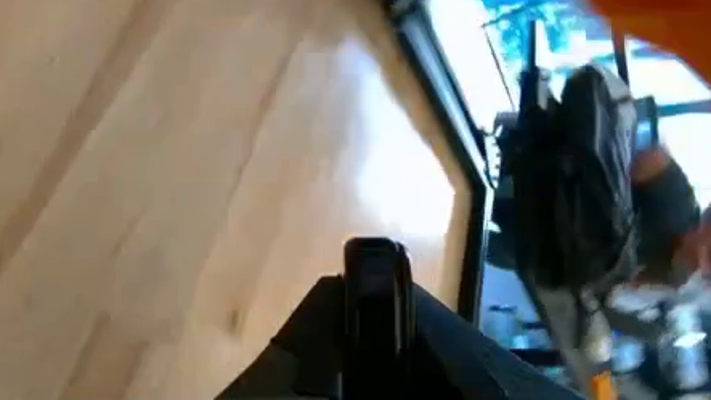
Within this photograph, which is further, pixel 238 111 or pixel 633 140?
pixel 633 140

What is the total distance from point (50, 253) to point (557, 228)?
43.46 inches

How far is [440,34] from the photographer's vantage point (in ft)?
1.972

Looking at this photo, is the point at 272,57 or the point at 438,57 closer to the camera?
the point at 272,57

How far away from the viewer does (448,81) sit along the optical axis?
0.612 m

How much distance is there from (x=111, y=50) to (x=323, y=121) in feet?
0.594

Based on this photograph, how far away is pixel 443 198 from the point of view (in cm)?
60.0

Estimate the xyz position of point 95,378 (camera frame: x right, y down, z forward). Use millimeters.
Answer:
(-111, 76, 215)

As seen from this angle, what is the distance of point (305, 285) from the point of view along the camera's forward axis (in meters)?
0.354

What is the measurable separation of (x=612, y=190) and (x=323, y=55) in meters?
0.953

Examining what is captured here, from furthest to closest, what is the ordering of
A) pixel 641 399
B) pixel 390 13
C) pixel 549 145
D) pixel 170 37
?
pixel 641 399 → pixel 549 145 → pixel 390 13 → pixel 170 37

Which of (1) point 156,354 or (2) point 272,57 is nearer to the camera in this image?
(1) point 156,354

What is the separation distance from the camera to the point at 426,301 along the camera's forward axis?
9.3 centimetres

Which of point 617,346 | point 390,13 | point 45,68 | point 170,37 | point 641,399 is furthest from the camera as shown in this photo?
point 641,399

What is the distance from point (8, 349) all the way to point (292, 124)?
0.223 metres

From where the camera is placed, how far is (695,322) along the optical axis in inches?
119.63

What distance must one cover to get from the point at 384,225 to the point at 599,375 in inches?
58.73

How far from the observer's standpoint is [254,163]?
1.056 ft

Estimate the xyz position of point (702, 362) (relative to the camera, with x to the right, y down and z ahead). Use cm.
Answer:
(185.8, 87.2, 286.0)

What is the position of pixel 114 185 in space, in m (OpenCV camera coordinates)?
(-0.110, -0.007, 0.234)

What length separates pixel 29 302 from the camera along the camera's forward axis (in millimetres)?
195

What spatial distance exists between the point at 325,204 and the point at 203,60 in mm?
141

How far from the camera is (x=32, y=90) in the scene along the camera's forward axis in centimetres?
20.5
